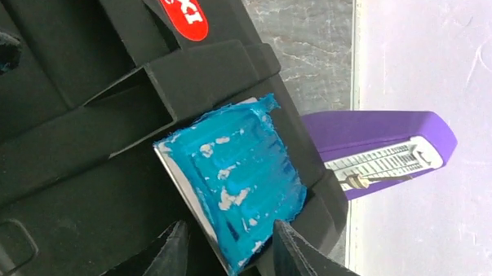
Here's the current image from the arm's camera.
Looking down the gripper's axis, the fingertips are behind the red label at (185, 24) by 10.0 centimetres.
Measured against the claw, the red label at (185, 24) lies left.
